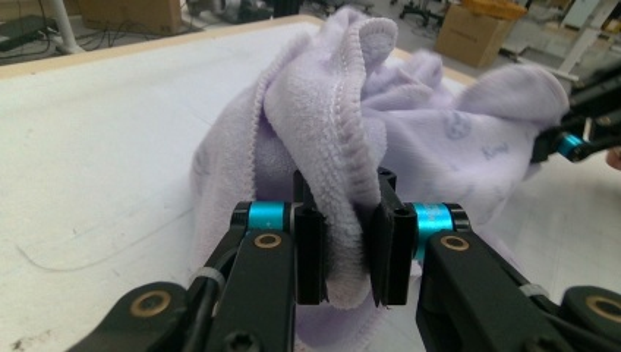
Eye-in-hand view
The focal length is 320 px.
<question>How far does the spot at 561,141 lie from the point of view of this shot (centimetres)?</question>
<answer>21.6 cm</answer>
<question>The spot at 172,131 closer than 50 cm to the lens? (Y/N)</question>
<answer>Y</answer>
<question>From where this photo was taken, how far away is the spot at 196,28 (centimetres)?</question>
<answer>214.2 cm</answer>
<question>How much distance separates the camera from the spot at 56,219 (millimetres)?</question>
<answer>178 mm</answer>
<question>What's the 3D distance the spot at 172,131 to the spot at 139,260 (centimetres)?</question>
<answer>12.2 cm</answer>
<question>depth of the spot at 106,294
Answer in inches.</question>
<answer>6.0 in</answer>
